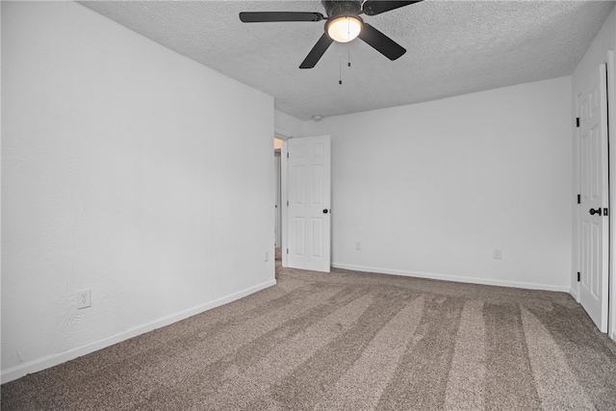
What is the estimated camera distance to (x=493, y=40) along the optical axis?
265 centimetres

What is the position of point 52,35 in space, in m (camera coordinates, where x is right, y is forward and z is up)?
(-1.63, 2.01, 1.09)

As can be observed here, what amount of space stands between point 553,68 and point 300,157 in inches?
126

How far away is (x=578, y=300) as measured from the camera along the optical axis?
3.15m

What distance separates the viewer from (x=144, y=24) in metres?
2.40

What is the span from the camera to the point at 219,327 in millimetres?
2613

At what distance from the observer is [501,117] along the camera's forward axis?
3811mm

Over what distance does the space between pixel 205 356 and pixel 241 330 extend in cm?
45

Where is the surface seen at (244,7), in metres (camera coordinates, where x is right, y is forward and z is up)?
(-0.43, 2.17, 1.37)

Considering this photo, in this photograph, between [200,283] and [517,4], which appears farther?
[200,283]

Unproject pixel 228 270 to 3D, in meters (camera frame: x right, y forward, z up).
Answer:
(-0.84, 3.34, -0.69)

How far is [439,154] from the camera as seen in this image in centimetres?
421

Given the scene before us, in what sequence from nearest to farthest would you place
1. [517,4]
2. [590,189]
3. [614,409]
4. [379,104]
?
[614,409], [517,4], [590,189], [379,104]

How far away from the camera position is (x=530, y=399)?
5.33 feet

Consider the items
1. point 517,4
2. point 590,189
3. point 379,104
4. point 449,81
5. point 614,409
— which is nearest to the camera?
point 614,409

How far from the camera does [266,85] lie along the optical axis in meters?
3.62

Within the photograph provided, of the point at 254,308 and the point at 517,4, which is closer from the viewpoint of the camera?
the point at 517,4

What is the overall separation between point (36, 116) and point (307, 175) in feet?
11.0

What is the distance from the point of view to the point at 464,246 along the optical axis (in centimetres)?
405

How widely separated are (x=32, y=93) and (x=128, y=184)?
79cm

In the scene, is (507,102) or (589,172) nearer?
(589,172)

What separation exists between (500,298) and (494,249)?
2.48ft

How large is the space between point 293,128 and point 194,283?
9.58 feet
